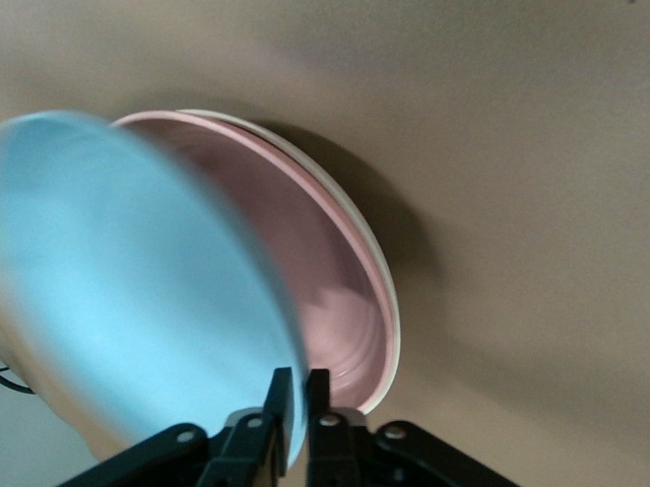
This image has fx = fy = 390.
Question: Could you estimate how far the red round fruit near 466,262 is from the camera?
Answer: No red round fruit in view, so I can't say.

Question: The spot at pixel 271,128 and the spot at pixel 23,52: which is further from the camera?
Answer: the spot at pixel 23,52

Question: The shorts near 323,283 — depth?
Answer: No shorts in view, so I can't say.

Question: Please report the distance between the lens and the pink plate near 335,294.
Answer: around 8.6 in

